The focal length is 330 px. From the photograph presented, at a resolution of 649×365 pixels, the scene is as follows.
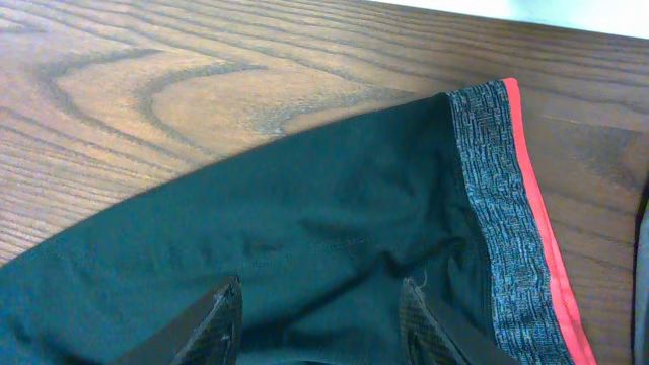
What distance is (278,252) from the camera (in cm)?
24.0

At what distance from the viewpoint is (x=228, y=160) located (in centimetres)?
24.9

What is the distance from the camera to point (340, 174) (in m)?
0.24

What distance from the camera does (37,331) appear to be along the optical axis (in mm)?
255

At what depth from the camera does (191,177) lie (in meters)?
0.25

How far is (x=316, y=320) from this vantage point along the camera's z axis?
234 millimetres

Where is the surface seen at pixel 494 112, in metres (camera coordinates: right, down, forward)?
(0.119, -0.048, 0.226)

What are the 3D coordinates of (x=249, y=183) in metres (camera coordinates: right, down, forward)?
(-0.053, 0.001, 0.246)

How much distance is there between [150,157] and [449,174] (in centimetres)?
22.6

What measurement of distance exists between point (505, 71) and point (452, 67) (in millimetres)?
36

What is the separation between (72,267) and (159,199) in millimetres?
90

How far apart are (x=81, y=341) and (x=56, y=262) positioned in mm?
65

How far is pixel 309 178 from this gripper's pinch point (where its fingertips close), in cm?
15.0

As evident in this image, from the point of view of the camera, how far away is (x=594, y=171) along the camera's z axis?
22.0 centimetres

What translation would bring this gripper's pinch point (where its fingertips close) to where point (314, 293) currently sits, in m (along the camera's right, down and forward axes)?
(-0.004, 0.046, 0.141)

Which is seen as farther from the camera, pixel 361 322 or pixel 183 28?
pixel 183 28

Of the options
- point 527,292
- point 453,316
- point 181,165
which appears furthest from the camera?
point 181,165

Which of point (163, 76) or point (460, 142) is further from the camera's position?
point (163, 76)

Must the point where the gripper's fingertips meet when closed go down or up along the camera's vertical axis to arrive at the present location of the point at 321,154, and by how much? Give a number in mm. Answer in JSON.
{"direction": "up", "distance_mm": 54}

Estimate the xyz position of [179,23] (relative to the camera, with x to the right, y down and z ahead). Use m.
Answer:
(-0.114, -0.127, 0.263)

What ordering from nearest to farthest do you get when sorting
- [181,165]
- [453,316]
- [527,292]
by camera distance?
[453,316] → [527,292] → [181,165]

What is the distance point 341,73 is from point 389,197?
0.10 m

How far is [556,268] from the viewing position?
0.22m

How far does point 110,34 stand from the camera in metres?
0.27

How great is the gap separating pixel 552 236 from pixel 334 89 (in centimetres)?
18.1

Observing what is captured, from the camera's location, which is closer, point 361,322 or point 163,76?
point 361,322

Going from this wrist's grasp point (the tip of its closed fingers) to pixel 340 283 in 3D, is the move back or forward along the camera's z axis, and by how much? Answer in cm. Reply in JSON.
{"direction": "forward", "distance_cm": 13.9}
